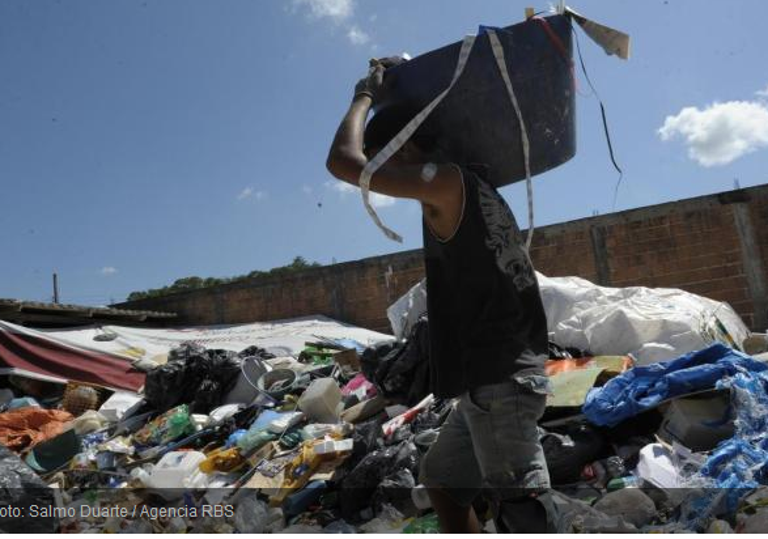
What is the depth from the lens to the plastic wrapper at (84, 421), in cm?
555.7
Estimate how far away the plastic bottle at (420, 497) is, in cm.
288.1
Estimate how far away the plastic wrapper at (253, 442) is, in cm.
408.6
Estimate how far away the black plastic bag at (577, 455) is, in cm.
302.5
